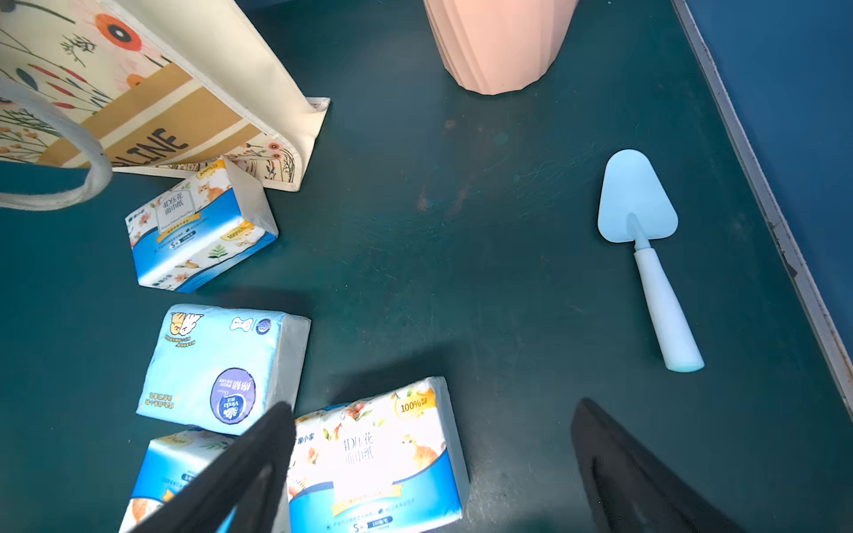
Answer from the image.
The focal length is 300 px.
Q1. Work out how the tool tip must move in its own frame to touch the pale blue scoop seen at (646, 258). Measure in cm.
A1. 21.1 cm right / 4.6 cm down / 19.6 cm forward

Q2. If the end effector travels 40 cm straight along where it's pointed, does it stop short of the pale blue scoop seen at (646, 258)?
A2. nope

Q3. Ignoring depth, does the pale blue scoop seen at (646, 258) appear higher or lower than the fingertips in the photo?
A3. higher

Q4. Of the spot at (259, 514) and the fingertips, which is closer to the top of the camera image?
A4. the fingertips

